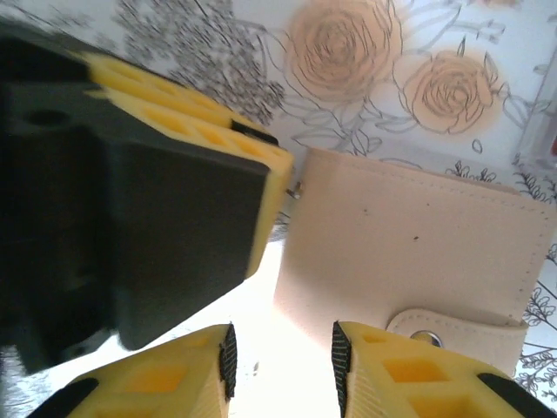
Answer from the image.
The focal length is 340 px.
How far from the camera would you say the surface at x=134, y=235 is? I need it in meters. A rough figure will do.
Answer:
0.07 m.
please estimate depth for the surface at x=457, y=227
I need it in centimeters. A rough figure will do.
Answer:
10 cm.
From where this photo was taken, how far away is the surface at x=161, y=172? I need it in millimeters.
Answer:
62 mm.
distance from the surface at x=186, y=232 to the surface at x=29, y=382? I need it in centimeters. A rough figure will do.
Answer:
17 cm.
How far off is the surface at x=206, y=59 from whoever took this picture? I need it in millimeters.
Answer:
132 mm.
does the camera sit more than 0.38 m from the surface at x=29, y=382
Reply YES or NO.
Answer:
NO.
